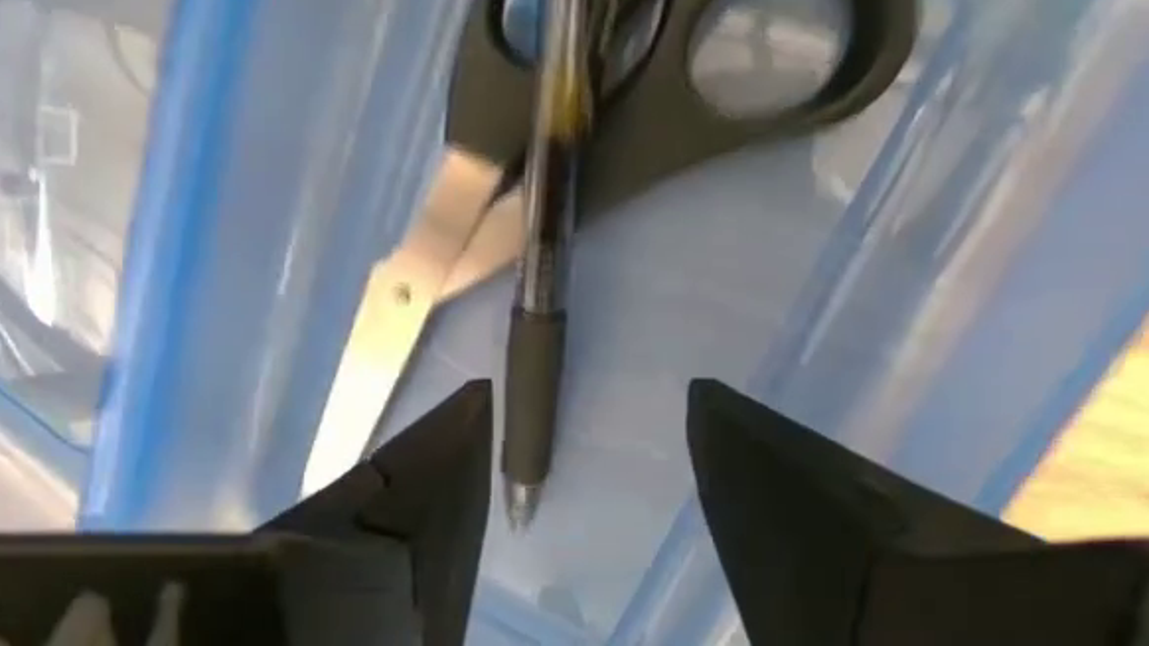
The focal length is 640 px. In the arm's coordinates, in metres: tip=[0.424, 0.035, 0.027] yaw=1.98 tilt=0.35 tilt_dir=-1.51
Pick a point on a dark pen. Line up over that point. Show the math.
Dark pen: pixel (541, 273)
Where the gripper would land: (620, 352)
Gap right in the picture ≈ -0.014 m
Gap up in the picture ≈ 0.019 m
Picture right, in the arm's axes = (cos(yaw), sin(yaw)) = (cos(1.98), sin(1.98)) = (-0.398, 0.917)
Picture up, in the arm's axes = (-sin(yaw), cos(yaw)) = (-0.917, -0.398)
Move = gap right × picture right + gap up × picture up = -0.014 × (-0.398, 0.917) + 0.019 × (-0.917, -0.398) = (-0.012, -0.020) m
Goal = tip + move = (0.424, 0.035) + (-0.012, -0.020) = (0.412, 0.015) m
Distance to move = √((-0.012)² + (-0.020)²) = 0.023 m
Lined up already (within 0.02 m)? 0.023 ≥ 0.02, so no
